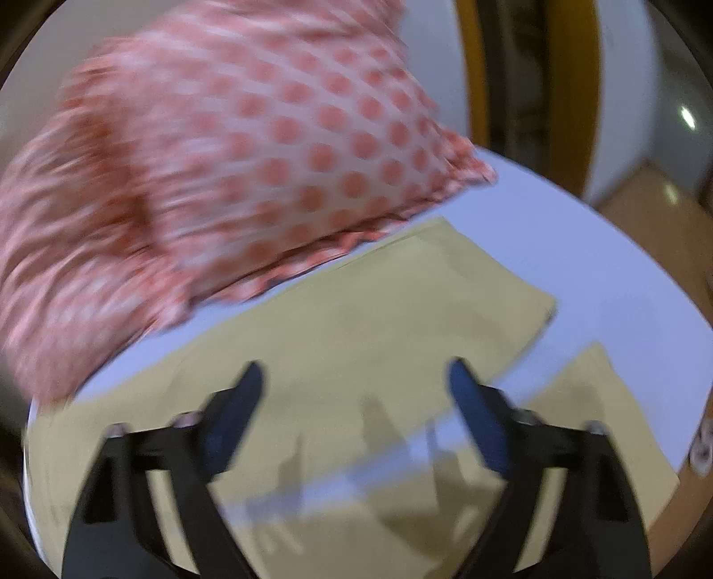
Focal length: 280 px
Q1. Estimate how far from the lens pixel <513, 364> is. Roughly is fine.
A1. 171 mm

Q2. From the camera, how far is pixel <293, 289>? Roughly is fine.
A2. 269 mm

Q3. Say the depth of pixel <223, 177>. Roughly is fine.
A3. 203 mm

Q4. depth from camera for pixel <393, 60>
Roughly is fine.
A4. 213 mm

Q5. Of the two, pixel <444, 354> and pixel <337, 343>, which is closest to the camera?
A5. pixel <444, 354>

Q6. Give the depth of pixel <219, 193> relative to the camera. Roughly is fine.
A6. 209 mm

